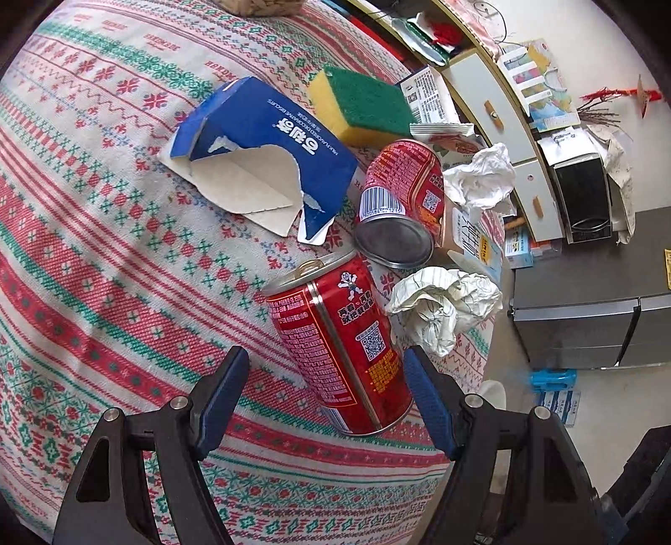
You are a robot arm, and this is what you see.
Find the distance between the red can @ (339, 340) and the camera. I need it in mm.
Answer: Somewhere near 89 mm.
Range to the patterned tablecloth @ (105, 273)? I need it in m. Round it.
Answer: 0.08 m, roughly.
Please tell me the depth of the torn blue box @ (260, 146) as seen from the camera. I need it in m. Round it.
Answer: Roughly 0.11 m.
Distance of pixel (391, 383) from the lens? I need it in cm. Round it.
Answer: Estimated at 10 cm.
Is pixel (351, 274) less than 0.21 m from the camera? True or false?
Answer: true
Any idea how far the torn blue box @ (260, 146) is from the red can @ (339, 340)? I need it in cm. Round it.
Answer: ~10 cm
